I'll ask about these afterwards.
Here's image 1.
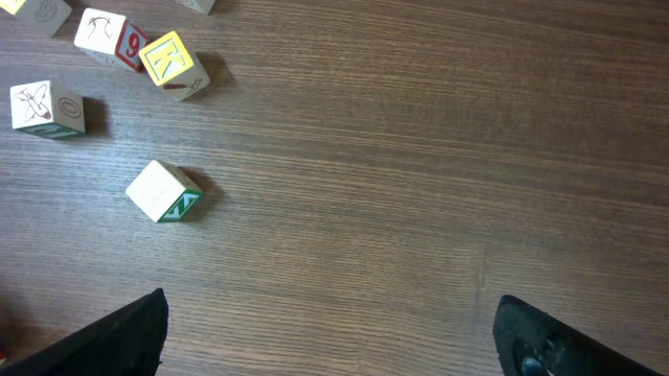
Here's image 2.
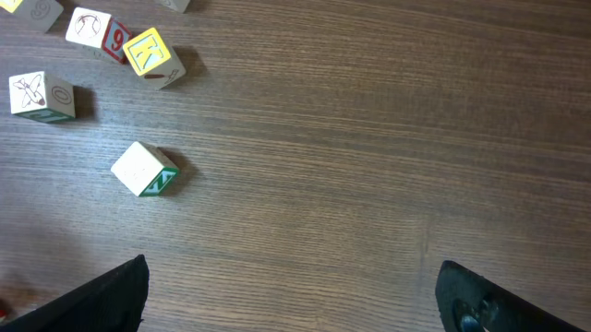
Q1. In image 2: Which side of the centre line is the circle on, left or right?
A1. left

